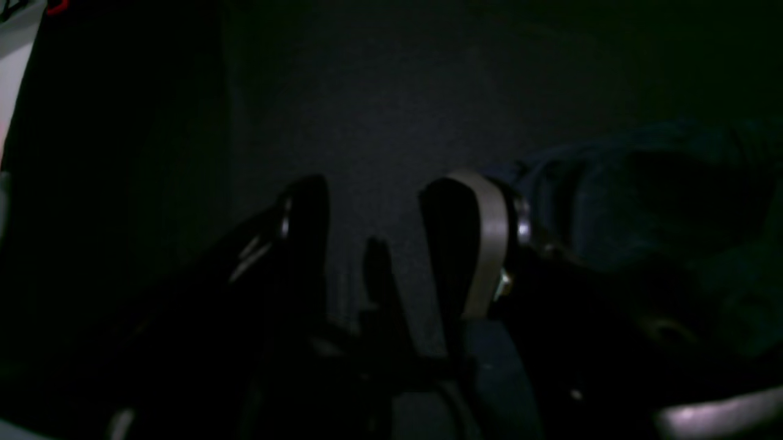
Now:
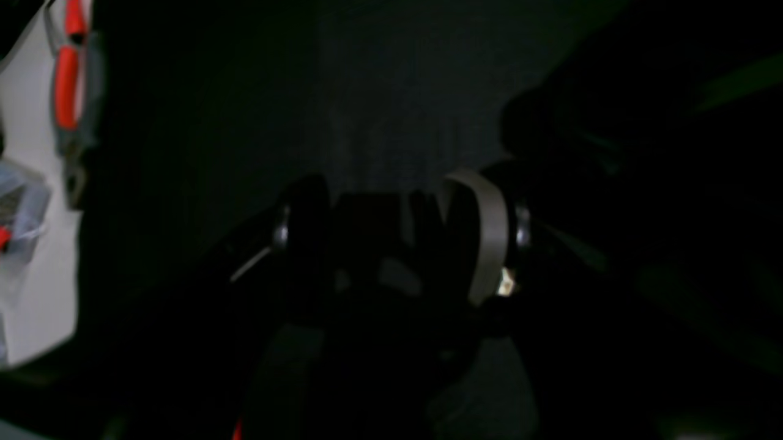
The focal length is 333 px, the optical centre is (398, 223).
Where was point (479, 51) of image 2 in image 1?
[371, 206]
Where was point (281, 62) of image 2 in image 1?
[191, 203]
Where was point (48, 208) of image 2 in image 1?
out of view
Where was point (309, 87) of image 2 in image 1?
[218, 229]
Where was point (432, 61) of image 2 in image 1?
[333, 212]
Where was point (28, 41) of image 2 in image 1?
out of view
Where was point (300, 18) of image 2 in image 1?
[214, 165]
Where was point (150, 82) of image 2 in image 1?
[40, 214]
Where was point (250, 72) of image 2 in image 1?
[158, 211]
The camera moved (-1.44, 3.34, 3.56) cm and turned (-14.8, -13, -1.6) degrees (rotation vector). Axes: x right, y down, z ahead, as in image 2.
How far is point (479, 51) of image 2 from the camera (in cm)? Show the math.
Same point in image 1: (371, 206)
Lens distortion: small
Corrected for the turn = (371, 206) rotated by (14.8, 13, 1.6) degrees = (450, 116)
Shift in y = 116 - 51 = 65 px
Pixels from centre = 116 - 223 = -107 px
Depth = (focal length * move down - pixels from centre * move ahead) / shift = (333 * 3.34 - (-107) * 3.56) / 65 = (1112.22 - (-380.92)) / 65 = 1493.14 / 65 = 23.0 cm
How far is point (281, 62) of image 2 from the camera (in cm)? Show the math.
Same point in image 1: (191, 203)
Lens distortion: small
Corrected for the turn = (191, 203) rotated by (14.8, 13, 1.6) degrees = (279, 115)
Shift in y = 115 - 62 = 53 px
Pixels from centre = 115 - 223 = -108 px
Depth = (focal length * move down - pixels from centre * move ahead) / shift = (333 * 3.34 - (-108) * 3.56) / 53 = (1112.22 - (-384.48)) / 53 = 1496.7 / 53 = 28.2 cm
